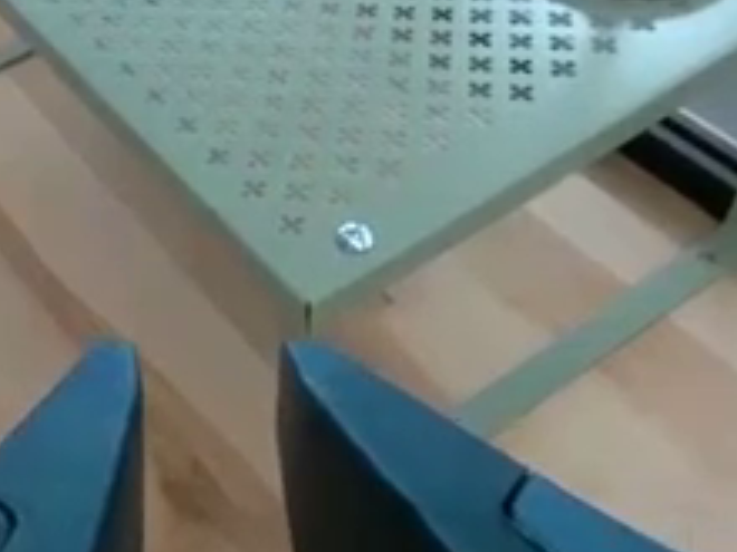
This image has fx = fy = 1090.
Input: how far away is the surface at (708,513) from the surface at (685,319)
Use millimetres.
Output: approximately 80 millimetres
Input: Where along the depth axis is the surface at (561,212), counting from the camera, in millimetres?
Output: approximately 474 millimetres
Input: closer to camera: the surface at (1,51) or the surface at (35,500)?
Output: the surface at (35,500)
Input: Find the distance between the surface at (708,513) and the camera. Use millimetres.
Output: approximately 391 millimetres
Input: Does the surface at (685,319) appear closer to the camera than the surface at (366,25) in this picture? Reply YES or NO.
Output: NO
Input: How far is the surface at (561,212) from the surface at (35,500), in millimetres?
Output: approximately 418 millimetres
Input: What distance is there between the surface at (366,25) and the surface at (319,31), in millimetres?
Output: approximately 14 millimetres
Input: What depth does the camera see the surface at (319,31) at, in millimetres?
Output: approximately 330 millimetres
